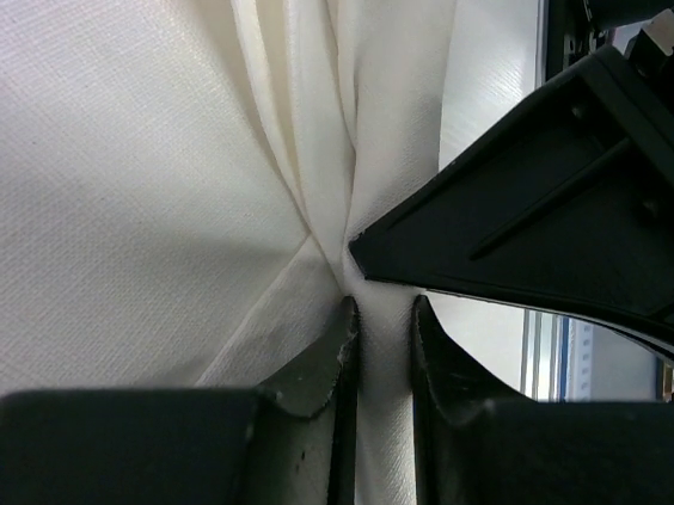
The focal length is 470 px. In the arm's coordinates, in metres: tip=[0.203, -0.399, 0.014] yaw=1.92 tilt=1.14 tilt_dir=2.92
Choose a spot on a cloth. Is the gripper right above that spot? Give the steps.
Cloth: pixel (213, 119)
Spot straight below the gripper: (383, 306)
Gap right in the picture ≈ -0.053 m
Gap up in the picture ≈ 0.050 m
Picture right, in the arm's axes = (cos(yaw), sin(yaw)) = (cos(1.92), sin(1.92)) = (-0.342, 0.940)
Picture up, in the arm's axes = (-sin(yaw), cos(yaw)) = (-0.940, -0.342)
Move = gap right · picture right + gap up · picture up = -0.053 · (-0.342, 0.940) + 0.050 · (-0.940, -0.342) = (-0.029, -0.067) m
Target = tip + move = (0.203, -0.399) + (-0.029, -0.067) = (0.174, -0.466) m
Distance to move = √((-0.029)² + (-0.067)²) = 0.073 m
Lined up (within 0.02 m)? 0.073 ≥ 0.02, so no
